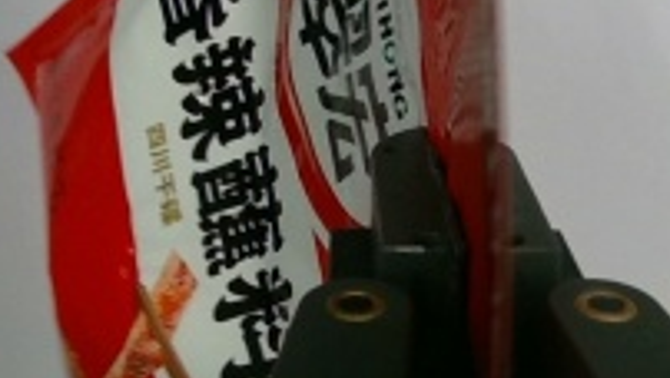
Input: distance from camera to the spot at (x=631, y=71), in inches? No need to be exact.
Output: It's about 11 in away.
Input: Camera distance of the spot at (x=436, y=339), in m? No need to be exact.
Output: The camera is 0.08 m from the spot at (x=436, y=339).
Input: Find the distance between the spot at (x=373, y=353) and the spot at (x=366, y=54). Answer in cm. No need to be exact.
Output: I get 8 cm.
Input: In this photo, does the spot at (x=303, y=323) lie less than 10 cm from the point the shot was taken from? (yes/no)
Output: yes
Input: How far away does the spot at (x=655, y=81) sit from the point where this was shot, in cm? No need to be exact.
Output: That's 28 cm.
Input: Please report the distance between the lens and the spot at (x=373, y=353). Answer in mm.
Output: Somewhere near 66 mm.
